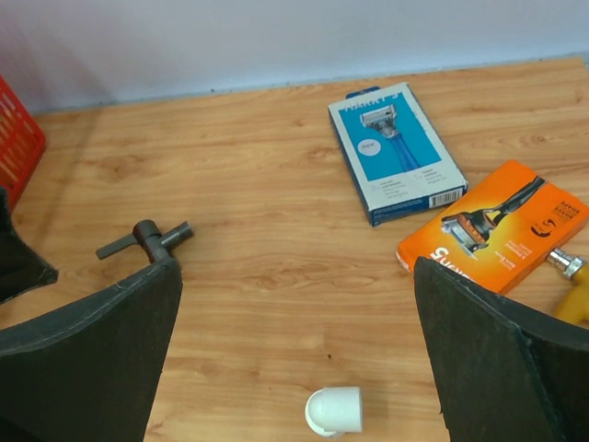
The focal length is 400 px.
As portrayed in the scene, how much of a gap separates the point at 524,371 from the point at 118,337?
92 millimetres

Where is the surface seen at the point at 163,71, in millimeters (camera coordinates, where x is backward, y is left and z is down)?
(-670, 223, -255)

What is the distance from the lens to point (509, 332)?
0.081m

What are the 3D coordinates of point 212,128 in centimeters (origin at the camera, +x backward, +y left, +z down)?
(-61.7, 12.9, -14.5)

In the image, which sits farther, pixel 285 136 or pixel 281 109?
pixel 281 109

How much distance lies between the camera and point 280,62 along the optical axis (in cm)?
63.2

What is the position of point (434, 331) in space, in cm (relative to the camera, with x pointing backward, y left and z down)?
(-12.6, -4.5, 3.5)

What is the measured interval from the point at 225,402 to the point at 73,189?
16.35 inches

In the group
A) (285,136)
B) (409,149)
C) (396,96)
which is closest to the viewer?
(409,149)

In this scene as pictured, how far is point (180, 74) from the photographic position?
2.200ft

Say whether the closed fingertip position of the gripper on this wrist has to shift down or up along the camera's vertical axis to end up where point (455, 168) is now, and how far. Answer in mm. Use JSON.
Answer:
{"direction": "up", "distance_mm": 77}

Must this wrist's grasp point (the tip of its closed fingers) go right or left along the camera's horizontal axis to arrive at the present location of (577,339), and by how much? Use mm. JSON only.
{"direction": "right", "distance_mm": 58}

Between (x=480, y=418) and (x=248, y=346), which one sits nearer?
(x=480, y=418)

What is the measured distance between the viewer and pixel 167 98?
2.332 ft

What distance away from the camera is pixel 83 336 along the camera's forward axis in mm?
83

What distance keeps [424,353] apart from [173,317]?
0.980 feet

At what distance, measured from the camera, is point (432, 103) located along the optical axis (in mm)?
552

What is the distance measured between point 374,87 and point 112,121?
0.446 meters

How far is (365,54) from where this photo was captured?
60.7 centimetres

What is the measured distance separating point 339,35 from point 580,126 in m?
0.345

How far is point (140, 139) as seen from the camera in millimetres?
637

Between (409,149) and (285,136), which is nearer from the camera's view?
(409,149)

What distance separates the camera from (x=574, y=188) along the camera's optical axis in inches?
17.13

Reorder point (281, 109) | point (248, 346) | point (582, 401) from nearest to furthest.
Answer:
1. point (582, 401)
2. point (248, 346)
3. point (281, 109)

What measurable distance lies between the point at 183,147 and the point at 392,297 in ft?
1.268

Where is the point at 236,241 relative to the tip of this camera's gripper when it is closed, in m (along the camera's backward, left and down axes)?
(-0.338, 0.066, 0.008)

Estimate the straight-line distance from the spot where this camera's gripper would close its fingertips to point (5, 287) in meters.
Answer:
0.292
